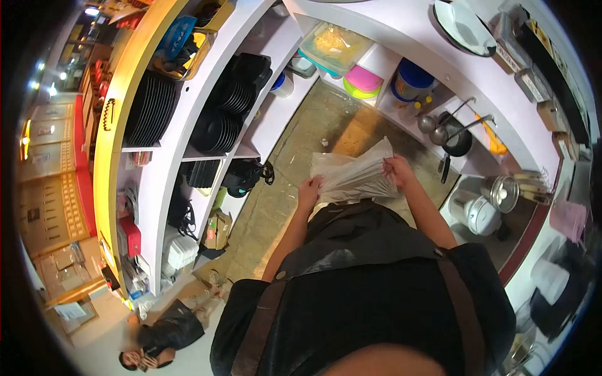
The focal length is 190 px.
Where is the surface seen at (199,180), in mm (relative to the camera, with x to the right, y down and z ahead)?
(-554, -19, 862)

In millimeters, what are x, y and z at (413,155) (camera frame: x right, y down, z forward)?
(692, -195, 1139)

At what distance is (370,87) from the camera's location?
971 mm

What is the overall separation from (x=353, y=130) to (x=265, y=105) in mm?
609

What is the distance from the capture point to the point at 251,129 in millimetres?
1208

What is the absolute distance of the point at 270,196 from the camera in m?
1.422

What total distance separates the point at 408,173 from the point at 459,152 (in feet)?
2.955

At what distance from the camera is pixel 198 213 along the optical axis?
1018mm

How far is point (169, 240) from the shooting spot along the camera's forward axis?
927mm

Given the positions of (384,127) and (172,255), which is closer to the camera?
(172,255)

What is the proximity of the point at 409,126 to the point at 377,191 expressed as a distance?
2.552 ft

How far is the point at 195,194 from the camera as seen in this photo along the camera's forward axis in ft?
3.218

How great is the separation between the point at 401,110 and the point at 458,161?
0.519 m

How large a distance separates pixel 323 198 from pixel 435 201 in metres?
1.073

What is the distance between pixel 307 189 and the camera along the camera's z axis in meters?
0.544

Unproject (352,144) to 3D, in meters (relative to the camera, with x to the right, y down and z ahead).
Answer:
(0.287, -0.265, 1.248)

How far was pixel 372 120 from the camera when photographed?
1.198 metres

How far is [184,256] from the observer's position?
37.20 inches

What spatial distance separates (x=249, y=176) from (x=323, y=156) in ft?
2.333
